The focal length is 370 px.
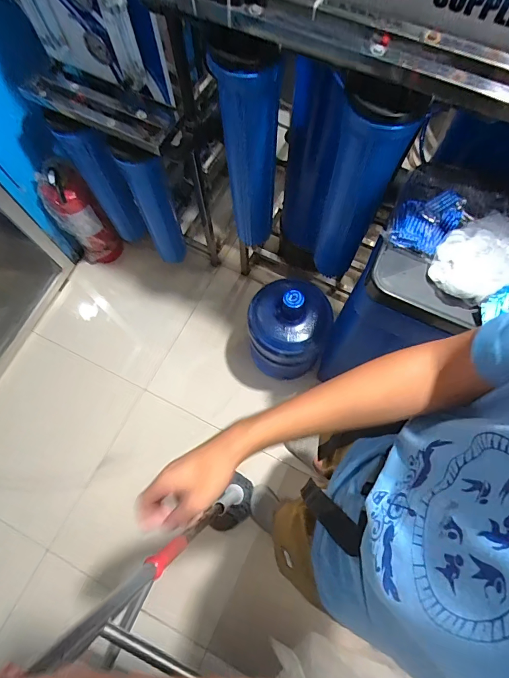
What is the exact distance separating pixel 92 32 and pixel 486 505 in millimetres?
1085

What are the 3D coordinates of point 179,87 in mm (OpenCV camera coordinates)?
(-173, -580, 859)

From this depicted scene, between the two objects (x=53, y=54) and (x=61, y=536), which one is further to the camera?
(x=61, y=536)

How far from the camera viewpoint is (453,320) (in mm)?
657

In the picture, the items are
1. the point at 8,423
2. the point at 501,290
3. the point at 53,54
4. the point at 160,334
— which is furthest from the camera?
the point at 160,334

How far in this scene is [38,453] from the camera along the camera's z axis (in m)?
1.389

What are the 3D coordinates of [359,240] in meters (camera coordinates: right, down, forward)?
(0.374, -0.352, 1.328)

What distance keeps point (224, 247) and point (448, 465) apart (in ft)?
4.768

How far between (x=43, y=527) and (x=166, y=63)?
143.8 centimetres

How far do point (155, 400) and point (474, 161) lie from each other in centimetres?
123.3

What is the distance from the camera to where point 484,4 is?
539 millimetres

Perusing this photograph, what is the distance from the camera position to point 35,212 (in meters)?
1.287

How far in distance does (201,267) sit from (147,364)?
3.461ft

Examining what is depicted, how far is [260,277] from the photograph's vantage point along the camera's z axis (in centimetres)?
167.0

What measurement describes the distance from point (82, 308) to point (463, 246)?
2062mm

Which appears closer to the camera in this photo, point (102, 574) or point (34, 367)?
point (102, 574)

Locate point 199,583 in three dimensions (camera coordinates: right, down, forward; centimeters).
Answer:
(-18.6, 82.5, 125.4)

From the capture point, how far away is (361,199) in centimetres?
101.6

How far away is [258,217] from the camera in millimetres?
1065

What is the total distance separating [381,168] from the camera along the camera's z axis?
32.02 inches

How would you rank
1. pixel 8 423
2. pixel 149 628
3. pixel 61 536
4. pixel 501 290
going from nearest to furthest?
pixel 501 290
pixel 149 628
pixel 61 536
pixel 8 423

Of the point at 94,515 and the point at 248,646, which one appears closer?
the point at 248,646

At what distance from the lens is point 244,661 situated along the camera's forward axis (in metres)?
1.145
